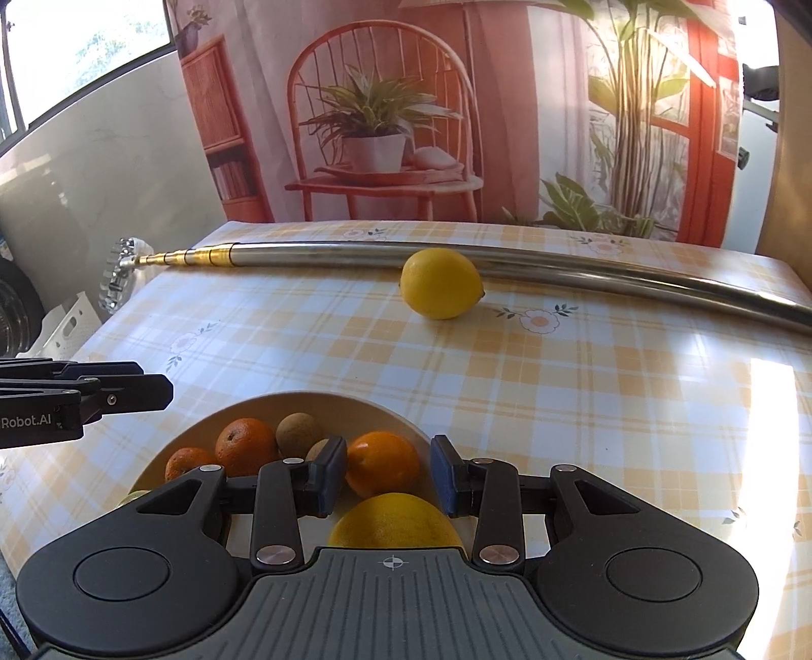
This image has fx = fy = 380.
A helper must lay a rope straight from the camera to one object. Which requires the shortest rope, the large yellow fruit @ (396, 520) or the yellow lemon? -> the large yellow fruit
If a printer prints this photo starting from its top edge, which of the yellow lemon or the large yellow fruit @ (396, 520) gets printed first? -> the yellow lemon
